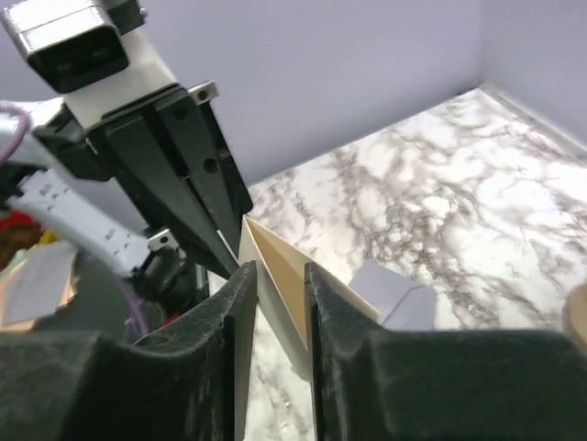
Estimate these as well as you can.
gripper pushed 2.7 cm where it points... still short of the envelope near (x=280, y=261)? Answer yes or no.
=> No.
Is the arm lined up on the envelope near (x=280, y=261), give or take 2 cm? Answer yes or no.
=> Yes.
